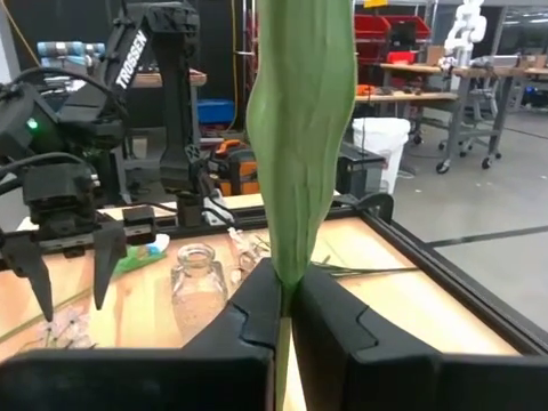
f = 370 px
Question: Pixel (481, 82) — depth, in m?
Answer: 3.83

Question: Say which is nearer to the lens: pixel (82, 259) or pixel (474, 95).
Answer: pixel (82, 259)

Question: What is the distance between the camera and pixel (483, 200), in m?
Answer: 3.07

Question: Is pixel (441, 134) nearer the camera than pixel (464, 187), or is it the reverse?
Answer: pixel (464, 187)

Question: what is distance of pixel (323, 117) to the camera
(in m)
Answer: 0.08

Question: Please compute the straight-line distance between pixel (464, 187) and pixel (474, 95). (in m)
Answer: 1.06

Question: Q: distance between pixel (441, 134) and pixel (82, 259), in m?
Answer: 4.82

